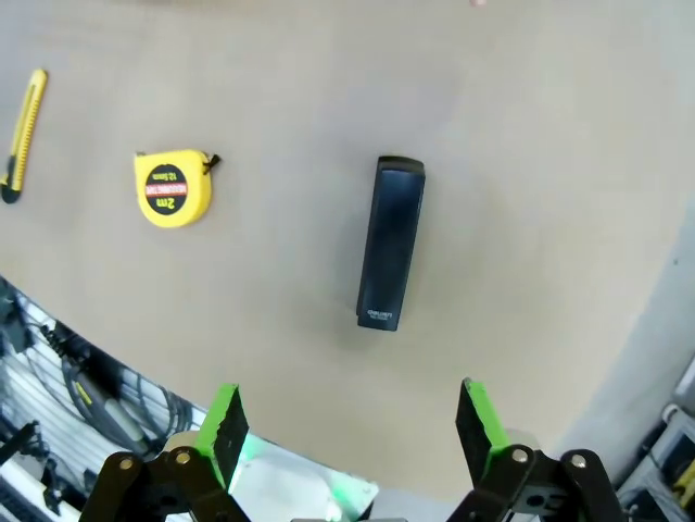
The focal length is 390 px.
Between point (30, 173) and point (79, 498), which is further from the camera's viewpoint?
point (79, 498)

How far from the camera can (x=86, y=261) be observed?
1.037 ft

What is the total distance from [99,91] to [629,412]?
181.1cm

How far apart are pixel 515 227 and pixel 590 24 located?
0.613 ft

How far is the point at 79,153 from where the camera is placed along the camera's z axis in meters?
0.293

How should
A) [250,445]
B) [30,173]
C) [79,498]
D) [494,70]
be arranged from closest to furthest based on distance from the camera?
1. [494,70]
2. [30,173]
3. [250,445]
4. [79,498]

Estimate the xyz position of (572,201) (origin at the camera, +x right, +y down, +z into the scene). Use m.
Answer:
(0.173, -0.054, 0.267)

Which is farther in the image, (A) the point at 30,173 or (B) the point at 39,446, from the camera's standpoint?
(B) the point at 39,446

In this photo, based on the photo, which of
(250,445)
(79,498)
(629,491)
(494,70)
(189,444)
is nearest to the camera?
(189,444)

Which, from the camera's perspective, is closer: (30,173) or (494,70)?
(494,70)

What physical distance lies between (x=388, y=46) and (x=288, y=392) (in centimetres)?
28.6

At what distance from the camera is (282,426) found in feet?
1.091

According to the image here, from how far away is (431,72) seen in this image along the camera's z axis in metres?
0.256

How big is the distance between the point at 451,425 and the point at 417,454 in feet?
0.138

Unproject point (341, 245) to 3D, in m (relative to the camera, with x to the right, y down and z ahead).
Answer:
(-0.005, -0.019, 0.291)

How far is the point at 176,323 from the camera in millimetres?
319

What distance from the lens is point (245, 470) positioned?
1.586 ft

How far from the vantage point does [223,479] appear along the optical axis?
100 millimetres

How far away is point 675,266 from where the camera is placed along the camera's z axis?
1.101 metres

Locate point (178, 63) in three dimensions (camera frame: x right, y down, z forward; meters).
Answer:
(-0.137, -0.168, 0.268)

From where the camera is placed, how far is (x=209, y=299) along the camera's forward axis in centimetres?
31.1

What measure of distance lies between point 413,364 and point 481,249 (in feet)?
0.345

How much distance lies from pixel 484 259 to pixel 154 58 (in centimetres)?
31.3
